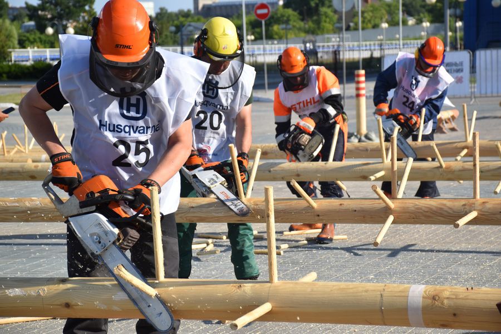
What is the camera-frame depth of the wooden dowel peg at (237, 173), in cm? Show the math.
Opposite edges: (234, 144), (245, 199)
Physical size across the view ≈ 36.5 cm
Apparent size = sqrt((245 - 234)^2 + (199 - 144)^2) = 56 px
Focal length ≈ 1360 px
Depth = focal length * physical size / apparent size = 1360 * 36.5 / 56 = 886.4 cm
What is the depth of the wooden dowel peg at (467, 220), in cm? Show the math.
Opposite edges: (454, 227), (477, 212)
Physical size across the view ≈ 16.5 cm
Apparent size = sqrt((477 - 454)^2 + (227 - 212)^2) = 27 px
Depth = focal length * physical size / apparent size = 1360 * 16.5 / 27 = 831.1 cm
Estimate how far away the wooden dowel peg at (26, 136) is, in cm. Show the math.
Opposite edges: (26, 125), (26, 152)
Physical size across the view ≈ 32.4 cm
Apparent size = 152 - 125 = 27 px
Depth = focal length * physical size / apparent size = 1360 * 32.4 / 27 = 1632.0 cm
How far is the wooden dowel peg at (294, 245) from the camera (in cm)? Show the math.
Opposite edges: (276, 248), (308, 242)
Physical size across the view ≈ 30.9 cm
Apparent size = sqrt((308 - 276)^2 + (248 - 242)^2) = 33 px
Depth = focal length * physical size / apparent size = 1360 * 30.9 / 33 = 1273.5 cm
